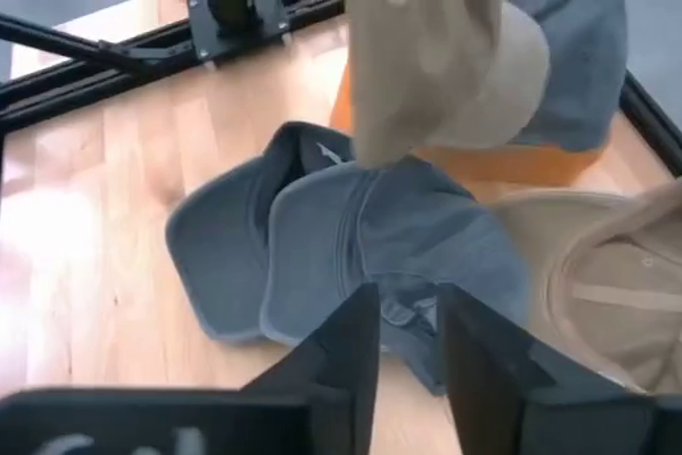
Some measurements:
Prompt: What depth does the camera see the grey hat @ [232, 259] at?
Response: 41.1 cm

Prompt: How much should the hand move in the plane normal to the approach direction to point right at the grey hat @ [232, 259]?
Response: left by 14.1 cm; down by 10.8 cm

